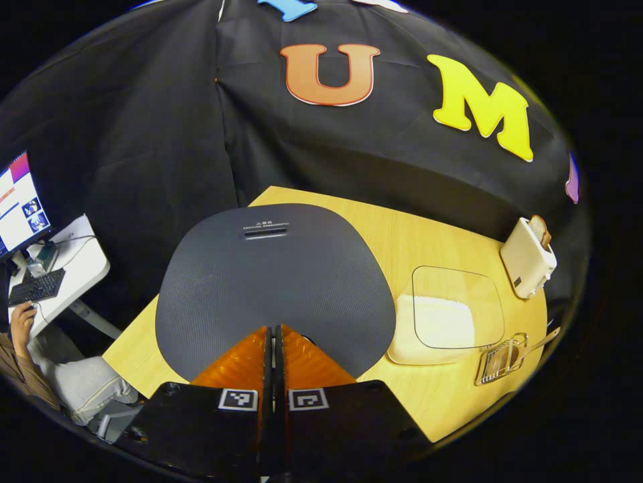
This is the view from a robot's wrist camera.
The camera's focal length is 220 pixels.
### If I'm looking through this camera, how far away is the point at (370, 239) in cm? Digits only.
51.9

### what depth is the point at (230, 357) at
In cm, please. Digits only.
9.0

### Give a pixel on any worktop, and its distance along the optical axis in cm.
(440, 228), 58.8 cm

